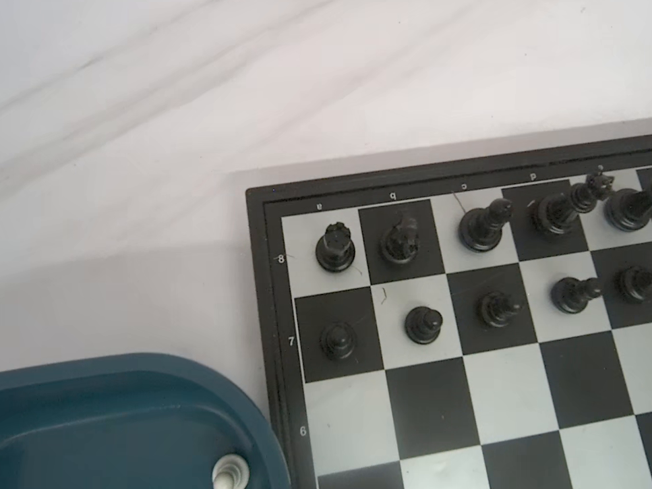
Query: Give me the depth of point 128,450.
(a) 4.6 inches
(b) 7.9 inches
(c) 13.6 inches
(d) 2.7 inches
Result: b
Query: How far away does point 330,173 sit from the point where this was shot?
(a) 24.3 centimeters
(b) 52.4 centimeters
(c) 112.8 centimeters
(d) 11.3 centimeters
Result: a
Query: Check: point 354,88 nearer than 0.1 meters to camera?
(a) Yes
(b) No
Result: b
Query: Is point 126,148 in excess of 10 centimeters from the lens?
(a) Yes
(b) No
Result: a
